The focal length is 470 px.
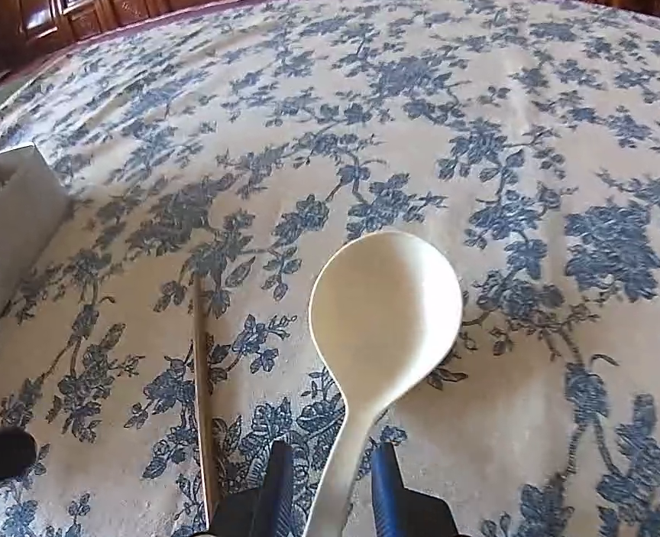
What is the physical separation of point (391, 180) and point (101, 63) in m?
0.551

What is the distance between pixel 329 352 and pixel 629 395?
113 mm

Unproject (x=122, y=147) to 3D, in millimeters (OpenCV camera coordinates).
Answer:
(-165, -103, 347)

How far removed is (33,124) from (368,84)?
0.418 metres

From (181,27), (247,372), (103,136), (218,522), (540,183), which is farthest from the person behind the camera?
(181,27)

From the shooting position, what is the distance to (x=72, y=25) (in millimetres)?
1366

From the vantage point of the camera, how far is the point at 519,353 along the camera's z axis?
0.164 metres

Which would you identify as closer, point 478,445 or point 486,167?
point 478,445

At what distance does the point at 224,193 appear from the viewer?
268mm

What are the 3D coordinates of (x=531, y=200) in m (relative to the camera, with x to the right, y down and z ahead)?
(0.100, -0.037, 0.219)

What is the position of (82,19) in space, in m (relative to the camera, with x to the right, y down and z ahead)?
(-0.860, -0.925, 1.342)

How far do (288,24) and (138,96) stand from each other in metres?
0.185

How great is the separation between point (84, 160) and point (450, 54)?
12.33 inches

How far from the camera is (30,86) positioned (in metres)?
0.633

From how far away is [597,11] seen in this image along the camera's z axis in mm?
436

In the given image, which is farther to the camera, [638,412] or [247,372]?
[247,372]

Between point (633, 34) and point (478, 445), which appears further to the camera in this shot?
point (633, 34)

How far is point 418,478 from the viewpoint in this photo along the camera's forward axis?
0.140m

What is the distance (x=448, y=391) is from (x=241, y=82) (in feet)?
1.070

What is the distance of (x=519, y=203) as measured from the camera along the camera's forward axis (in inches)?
8.63

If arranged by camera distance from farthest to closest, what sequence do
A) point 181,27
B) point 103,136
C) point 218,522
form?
point 181,27 > point 103,136 > point 218,522

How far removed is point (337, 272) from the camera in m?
0.176

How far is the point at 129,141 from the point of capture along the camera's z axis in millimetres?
352
